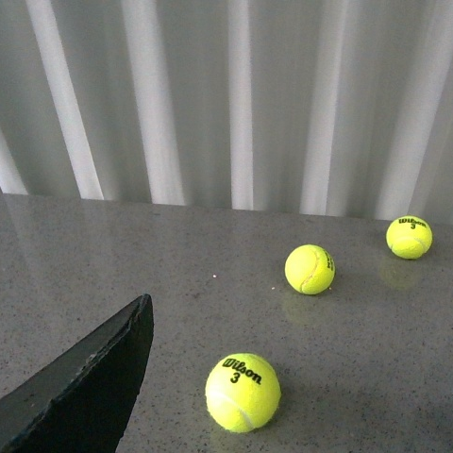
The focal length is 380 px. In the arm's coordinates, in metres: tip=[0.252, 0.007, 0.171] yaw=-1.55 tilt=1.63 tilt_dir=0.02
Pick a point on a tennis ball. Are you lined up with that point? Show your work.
Tennis ball: at (243, 387)
Going straight down, the gripper lands: below the picture
Offset right in the picture ≈ -0.024 m
Offset up in the picture ≈ 0.150 m
Picture right, in the arm's axes = (cos(yaw), sin(yaw)) = (cos(-1.55), sin(-1.55)) = (0.021, -1.000)
Picture up, in the arm's axes = (-sin(yaw), cos(yaw)) = (1.000, 0.021)
Move = offset right * picture right + offset up * picture up = -0.024 * (0.021, -1.000) + 0.150 * (1.000, 0.021) = (0.149, 0.027) m
Goal = tip + move = (0.252, 0.007) + (0.149, 0.027) = (0.401, 0.034) m
Length of the move = sqrt(0.149^2 + 0.027^2) = 0.151 m
Lined up (within 0.02 m)? 0.151 >= 0.02, so no
